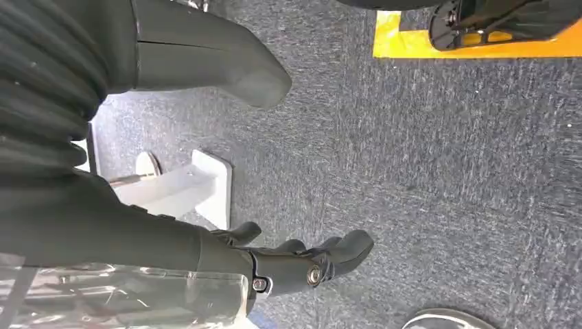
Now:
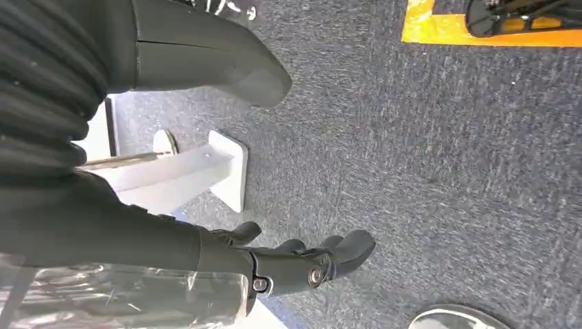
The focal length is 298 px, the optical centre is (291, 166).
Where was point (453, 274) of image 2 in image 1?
[437, 278]
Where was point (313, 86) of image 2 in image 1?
[292, 102]
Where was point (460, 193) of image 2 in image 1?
[437, 198]
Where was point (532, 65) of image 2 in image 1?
[492, 75]
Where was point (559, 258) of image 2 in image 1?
[533, 255]
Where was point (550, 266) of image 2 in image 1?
[526, 263]
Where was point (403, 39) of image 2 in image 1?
[374, 54]
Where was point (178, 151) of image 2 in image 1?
[161, 173]
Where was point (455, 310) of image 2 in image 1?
[443, 314]
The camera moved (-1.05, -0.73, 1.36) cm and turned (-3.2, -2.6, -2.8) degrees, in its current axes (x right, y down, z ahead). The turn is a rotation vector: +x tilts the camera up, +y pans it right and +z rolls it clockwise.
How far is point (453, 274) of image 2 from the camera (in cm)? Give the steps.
Match in image 1: (437, 278)
Lens distortion: small
Corrected for the turn = (437, 278) rotated by (3.2, 2.6, 2.8) degrees = (446, 269)
Shift in x = 446 - 453 = -7 px, too small to triangulate
Estimated depth ≈ 71.7 cm
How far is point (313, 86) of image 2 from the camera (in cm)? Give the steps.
Match in image 1: (292, 102)
Lens distortion: small
Corrected for the turn = (292, 102) rotated by (3.2, 2.6, 2.8) degrees = (309, 85)
Shift in x = 309 - 313 = -4 px, too small to triangulate
Estimated depth ≈ 91.3 cm
